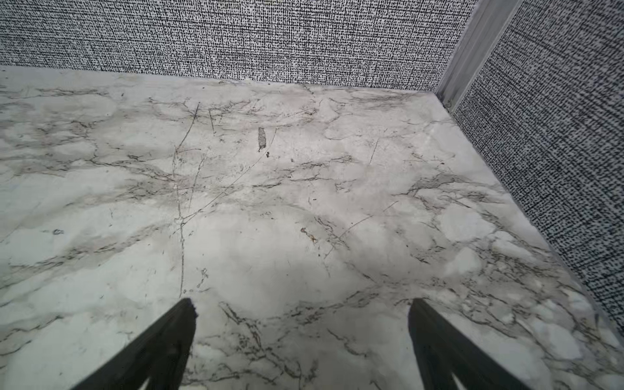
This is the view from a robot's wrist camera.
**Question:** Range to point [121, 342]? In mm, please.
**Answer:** 143

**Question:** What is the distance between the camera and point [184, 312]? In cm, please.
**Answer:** 8.6

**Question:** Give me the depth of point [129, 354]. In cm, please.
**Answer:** 6.4

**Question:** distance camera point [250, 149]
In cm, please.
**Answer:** 26.8

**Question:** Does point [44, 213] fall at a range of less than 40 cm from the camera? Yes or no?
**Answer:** yes

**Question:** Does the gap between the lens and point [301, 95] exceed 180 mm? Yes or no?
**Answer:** yes

